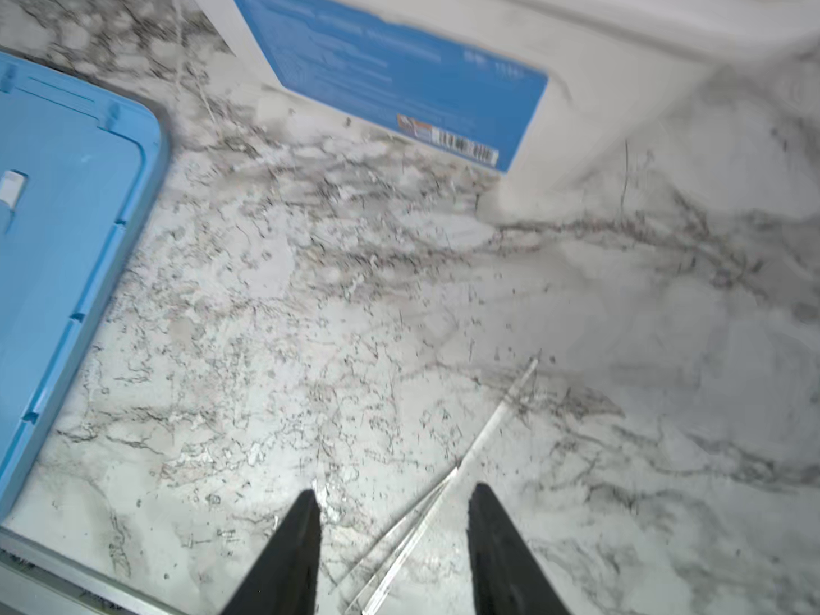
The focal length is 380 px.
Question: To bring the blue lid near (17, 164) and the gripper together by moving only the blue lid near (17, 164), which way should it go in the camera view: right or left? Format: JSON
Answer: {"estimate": "right"}

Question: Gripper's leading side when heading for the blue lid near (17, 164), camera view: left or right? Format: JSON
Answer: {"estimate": "left"}

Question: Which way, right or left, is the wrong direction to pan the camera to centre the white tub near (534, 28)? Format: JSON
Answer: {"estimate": "left"}

